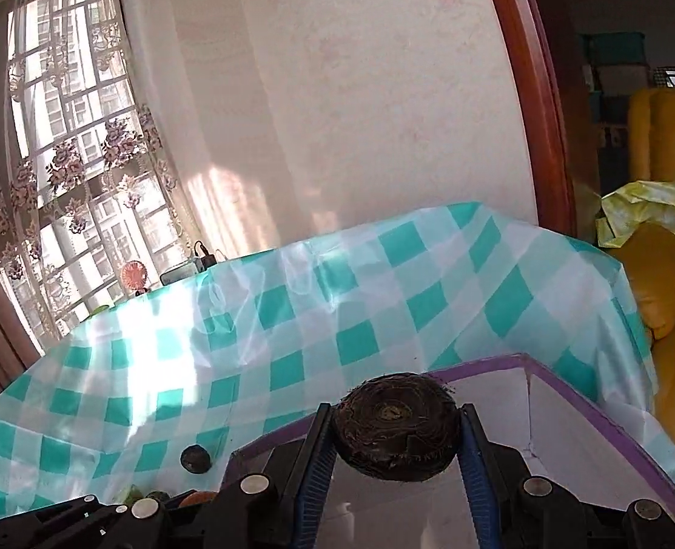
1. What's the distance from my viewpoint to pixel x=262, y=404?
About 0.494 m from the camera.
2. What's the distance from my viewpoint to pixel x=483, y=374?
About 0.259 m from the camera.
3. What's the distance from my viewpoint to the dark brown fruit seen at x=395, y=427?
About 0.098 m from the camera.
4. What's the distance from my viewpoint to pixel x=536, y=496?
About 0.061 m from the camera.
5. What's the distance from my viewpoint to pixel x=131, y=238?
About 1.370 m from the camera.
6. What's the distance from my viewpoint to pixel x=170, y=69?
About 0.975 m from the camera.
